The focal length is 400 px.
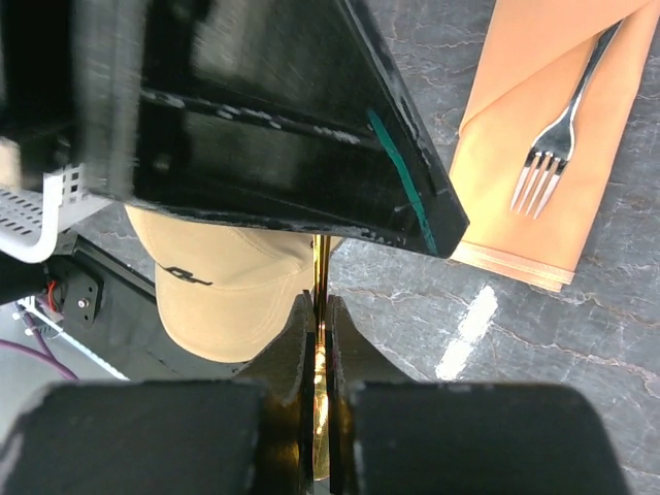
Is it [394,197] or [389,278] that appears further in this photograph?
[389,278]

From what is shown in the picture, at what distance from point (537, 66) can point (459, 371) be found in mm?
221

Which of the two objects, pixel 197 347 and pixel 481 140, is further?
pixel 197 347

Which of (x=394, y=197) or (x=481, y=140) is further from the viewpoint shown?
(x=481, y=140)

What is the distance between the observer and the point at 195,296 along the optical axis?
35.4 centimetres

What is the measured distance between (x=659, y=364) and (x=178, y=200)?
0.319 m

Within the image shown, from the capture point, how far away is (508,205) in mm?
256

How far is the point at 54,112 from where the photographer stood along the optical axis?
0.210 feet

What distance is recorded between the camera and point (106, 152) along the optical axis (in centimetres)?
6.8

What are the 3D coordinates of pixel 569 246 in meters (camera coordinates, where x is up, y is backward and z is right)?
(0.001, -0.242, 0.146)

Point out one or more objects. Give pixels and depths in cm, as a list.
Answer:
- gold spoon (323,263): 11.8 cm
- silvery fork (552,155): 24.5 cm

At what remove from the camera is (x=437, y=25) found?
264 millimetres

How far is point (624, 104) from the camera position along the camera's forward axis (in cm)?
22.7

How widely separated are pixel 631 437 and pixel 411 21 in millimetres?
326

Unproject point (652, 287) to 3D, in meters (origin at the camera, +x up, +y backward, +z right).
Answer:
(-0.025, -0.253, 0.206)

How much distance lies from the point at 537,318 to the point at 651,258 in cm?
7.7

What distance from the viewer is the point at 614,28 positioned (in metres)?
0.217

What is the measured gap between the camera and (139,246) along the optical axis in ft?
1.385
